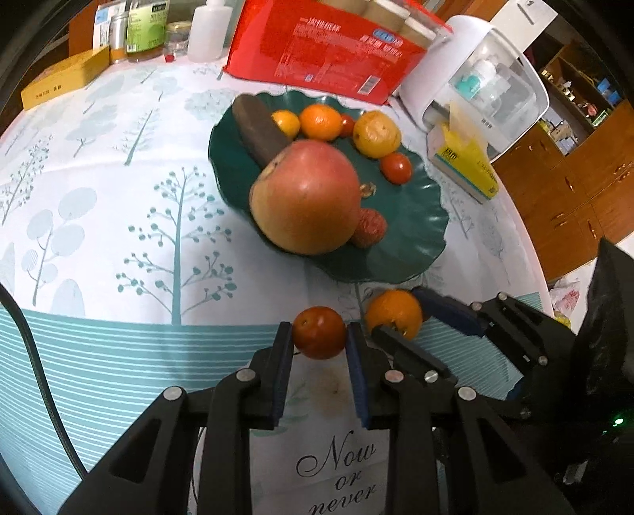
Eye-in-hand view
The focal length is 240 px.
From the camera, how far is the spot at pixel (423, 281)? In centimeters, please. Around 21.5 centimeters
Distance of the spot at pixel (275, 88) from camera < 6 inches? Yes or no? No
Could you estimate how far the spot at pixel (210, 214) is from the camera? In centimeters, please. Around 16.4 centimeters
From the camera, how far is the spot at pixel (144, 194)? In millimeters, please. Around 148 millimeters
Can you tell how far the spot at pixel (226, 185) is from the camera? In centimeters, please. Around 14.9 centimeters
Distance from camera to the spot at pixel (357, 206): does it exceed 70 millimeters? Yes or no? Yes
